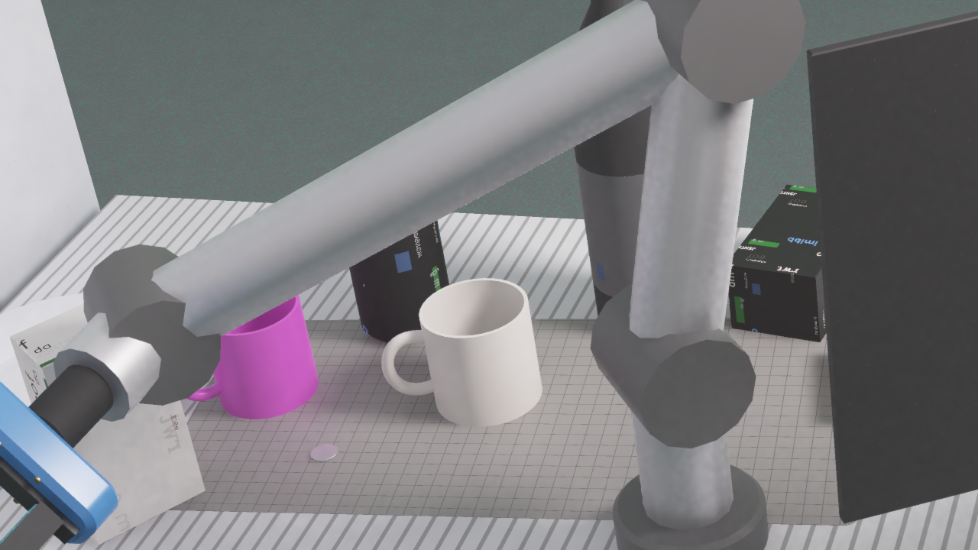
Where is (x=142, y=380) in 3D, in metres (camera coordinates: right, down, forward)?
(-0.235, 0.072, 1.336)

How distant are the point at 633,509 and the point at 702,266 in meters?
0.214

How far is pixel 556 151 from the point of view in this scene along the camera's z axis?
1.249 meters

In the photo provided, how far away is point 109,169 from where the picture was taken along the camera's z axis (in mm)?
3464

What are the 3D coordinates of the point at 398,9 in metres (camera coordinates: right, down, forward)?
(-0.178, -0.523, 3.887)

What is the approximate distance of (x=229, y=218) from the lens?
1.917 meters

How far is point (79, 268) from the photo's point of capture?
1.876m

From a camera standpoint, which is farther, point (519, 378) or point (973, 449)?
point (519, 378)

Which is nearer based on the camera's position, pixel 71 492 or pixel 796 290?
pixel 71 492

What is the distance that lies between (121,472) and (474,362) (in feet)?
0.919

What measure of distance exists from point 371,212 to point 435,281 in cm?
38.2

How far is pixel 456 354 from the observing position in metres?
1.523

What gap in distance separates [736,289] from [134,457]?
497mm

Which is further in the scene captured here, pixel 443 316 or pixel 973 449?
pixel 443 316

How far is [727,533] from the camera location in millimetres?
1344

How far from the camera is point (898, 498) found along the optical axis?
1.246m

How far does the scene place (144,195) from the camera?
3.359 m
